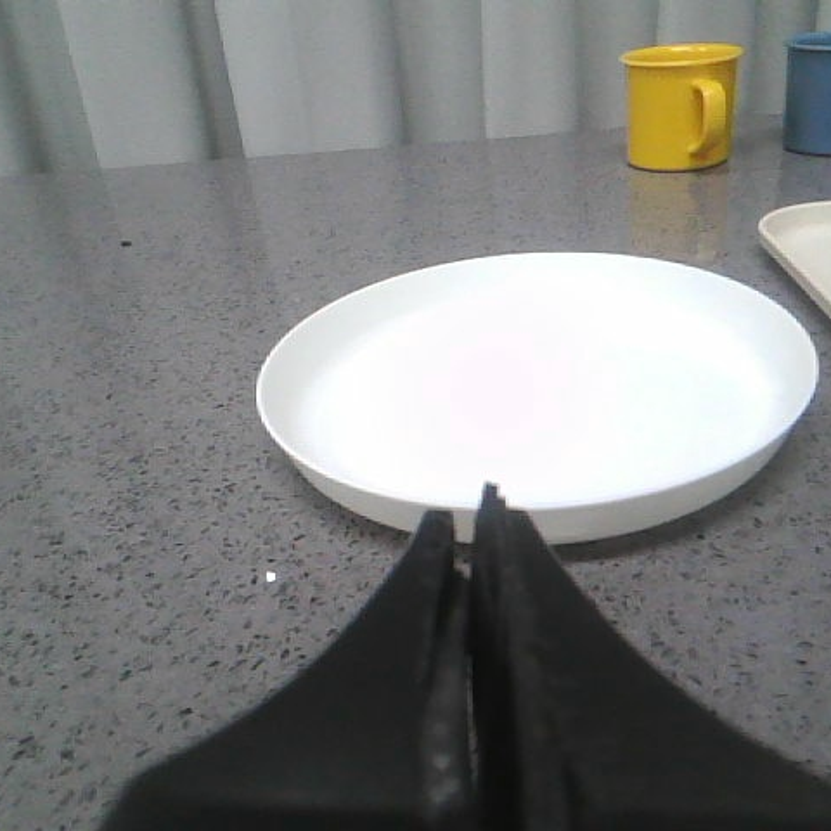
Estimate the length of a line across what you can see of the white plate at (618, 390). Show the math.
Real size ≈ 16.8 cm
Edge pixels: (257, 397), (811, 397)
Size in pixels = 811 - 257 = 554 px
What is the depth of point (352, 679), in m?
0.074
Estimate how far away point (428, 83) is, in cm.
68.7
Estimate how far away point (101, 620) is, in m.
0.216
